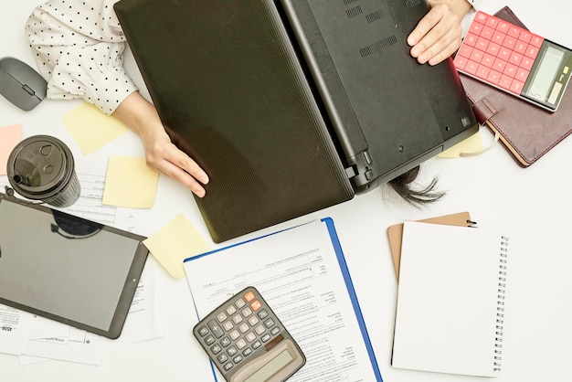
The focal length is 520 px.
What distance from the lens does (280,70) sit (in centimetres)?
59

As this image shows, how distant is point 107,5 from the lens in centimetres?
77

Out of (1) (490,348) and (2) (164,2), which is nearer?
(2) (164,2)

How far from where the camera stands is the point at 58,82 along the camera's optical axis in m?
0.80

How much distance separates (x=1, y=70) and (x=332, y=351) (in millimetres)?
651

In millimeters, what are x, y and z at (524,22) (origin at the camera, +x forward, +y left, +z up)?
(837, -384, 272)

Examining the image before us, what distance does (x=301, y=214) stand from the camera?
2.25ft

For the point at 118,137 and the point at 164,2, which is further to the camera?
the point at 118,137

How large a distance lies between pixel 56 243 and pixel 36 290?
0.07m

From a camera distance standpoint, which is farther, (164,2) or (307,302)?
(307,302)

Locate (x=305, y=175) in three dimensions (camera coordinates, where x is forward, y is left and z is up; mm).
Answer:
(630, -24, 19)

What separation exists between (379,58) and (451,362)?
458 mm

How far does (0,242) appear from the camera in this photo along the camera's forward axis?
2.55 feet

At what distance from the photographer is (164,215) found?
2.64 feet

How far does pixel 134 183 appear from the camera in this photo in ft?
2.65

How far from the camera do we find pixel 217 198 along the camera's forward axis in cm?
74

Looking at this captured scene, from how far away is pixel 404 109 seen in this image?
2.13ft

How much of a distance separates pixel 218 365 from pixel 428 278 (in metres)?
0.34

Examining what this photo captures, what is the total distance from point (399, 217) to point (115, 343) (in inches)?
18.5

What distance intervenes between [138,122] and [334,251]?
1.19 ft

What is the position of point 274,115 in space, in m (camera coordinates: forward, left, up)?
(0.62, 0.01, 0.09)
